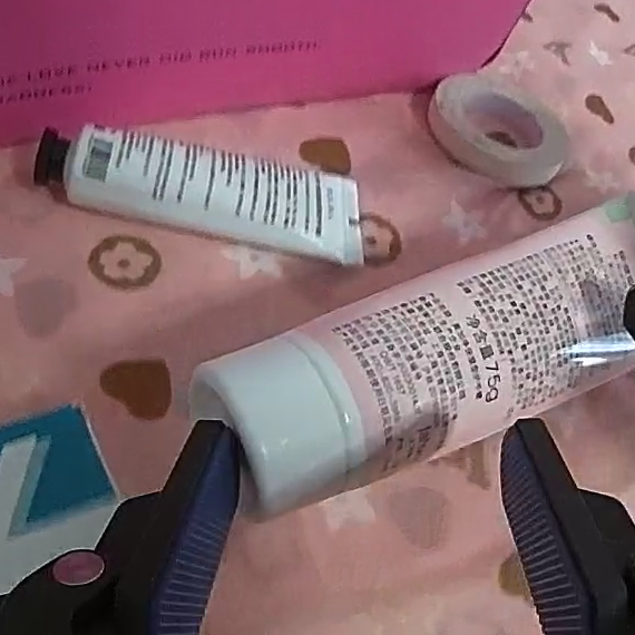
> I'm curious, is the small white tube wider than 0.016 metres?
Yep.
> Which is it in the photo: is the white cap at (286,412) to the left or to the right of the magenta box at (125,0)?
Right.
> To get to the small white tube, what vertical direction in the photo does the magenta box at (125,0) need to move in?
Down.
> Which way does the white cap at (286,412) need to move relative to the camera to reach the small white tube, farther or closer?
Farther.
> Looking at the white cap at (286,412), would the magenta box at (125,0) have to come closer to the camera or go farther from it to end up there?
Closer.
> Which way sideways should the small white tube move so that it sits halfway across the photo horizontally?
Right.
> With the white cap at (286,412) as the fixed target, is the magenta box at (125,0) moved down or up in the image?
Down.
